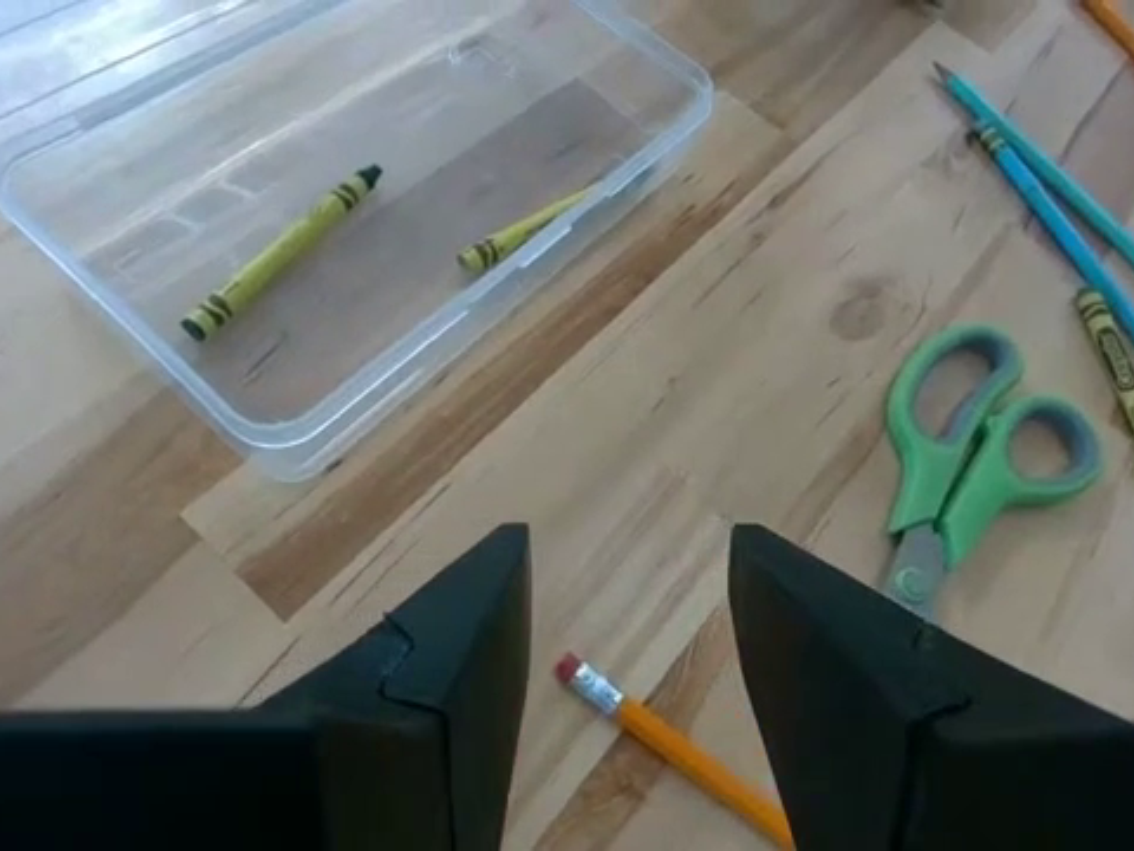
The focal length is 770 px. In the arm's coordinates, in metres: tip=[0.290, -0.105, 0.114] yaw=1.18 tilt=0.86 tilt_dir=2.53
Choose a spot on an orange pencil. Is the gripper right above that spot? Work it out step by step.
Orange pencil: at (577, 674)
Where the gripper would land: (504, 695)
Gap right in the picture ≈ 0.020 m
Gap up in the picture ≈ 0.005 m
Picture right, in the arm's axes = (cos(yaw), sin(yaw)) = (cos(1.18), sin(1.18)) = (0.381, 0.925)
Picture up, in the arm's axes = (-sin(yaw), cos(yaw)) = (-0.925, 0.381)
Move = gap right × picture right + gap up × picture up = 0.020 × (0.381, 0.925) + 0.005 × (-0.925, 0.381) = (0.003, 0.020) m
New position = tip + move = (0.290, -0.105) + (0.003, 0.020) = (0.293, -0.085) m
Distance to move = √(0.003² + 0.020²) = 0.02022 m
Lined up (within 0.02 m)? 0.02022 ≥ 0.02, so no
